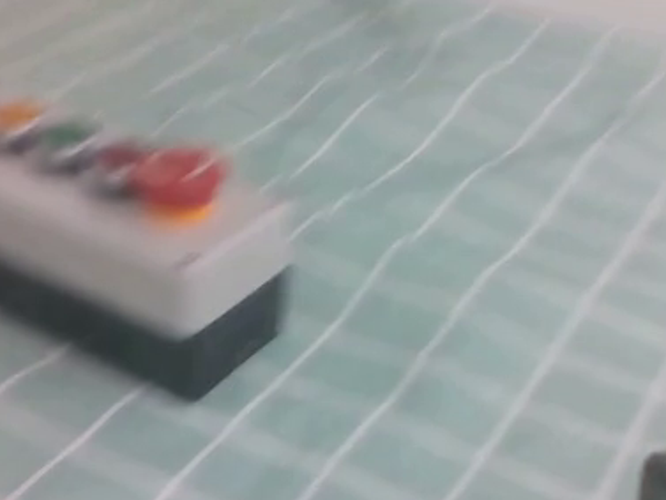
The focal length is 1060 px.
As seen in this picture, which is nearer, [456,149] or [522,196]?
[522,196]

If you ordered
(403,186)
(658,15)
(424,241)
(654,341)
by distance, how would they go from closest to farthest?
1. (654,341)
2. (424,241)
3. (403,186)
4. (658,15)

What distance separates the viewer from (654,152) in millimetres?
597

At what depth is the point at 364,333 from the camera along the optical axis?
44.8 centimetres

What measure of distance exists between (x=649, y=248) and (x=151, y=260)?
0.800 ft

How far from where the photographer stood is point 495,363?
1.416ft

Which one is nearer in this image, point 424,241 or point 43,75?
point 424,241

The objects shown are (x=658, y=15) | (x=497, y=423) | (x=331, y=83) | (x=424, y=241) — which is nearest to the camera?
(x=497, y=423)

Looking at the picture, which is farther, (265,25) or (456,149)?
(265,25)

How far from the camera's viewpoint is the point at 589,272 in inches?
19.33

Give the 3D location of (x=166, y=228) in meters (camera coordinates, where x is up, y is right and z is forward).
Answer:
(0.008, -0.064, 0.412)

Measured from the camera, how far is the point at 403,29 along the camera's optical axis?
0.757m

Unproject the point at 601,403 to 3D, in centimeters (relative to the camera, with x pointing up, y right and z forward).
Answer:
(-5.9, 10.3, 41.2)

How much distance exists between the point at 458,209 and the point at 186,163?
0.166 meters

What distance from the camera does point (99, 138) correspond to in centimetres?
45.1

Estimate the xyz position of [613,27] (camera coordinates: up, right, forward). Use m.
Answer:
(0.155, 0.196, 0.770)

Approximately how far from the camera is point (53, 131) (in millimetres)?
456

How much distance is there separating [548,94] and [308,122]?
15.0 cm

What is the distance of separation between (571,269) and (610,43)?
294 millimetres

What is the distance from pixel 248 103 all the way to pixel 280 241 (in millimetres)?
239

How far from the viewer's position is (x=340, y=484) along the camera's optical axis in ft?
1.211

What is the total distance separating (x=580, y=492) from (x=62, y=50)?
0.490 metres

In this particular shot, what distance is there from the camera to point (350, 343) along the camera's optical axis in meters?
0.442
